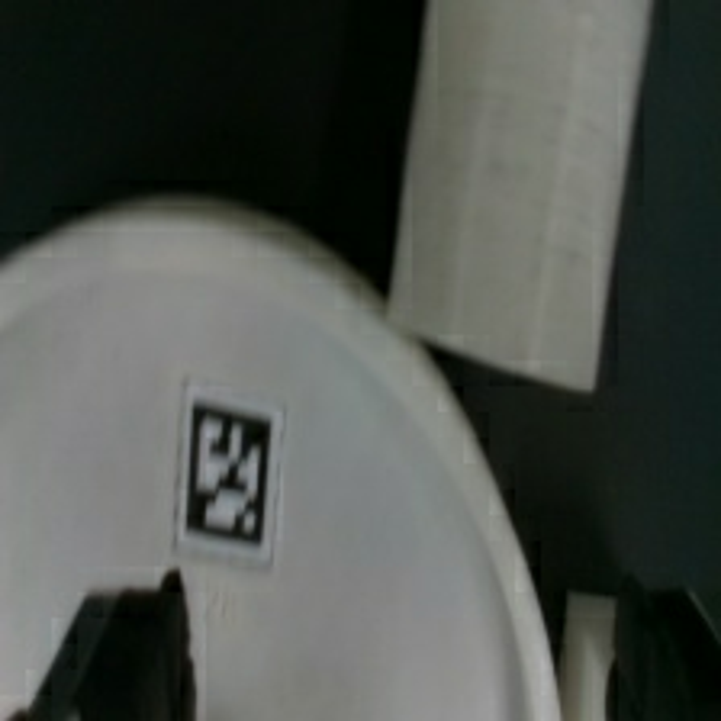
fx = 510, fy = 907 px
Judging by depth only, is point (497, 403) nearer to the viewer than the white rectangular strip at pixel (516, 178)?
1: Yes
2: No
2
What's the distance from my viewpoint to point (622, 201)?
1: 0.130 metres
2: 0.077 metres
3: 0.027 metres
4: 0.045 metres
1
Give me the depth of point (349, 152).
1: 0.125 metres
2: 0.079 metres
1
How far does the camera sit from point (445, 513)?
1: 0.275 metres
2: 0.135 metres
2
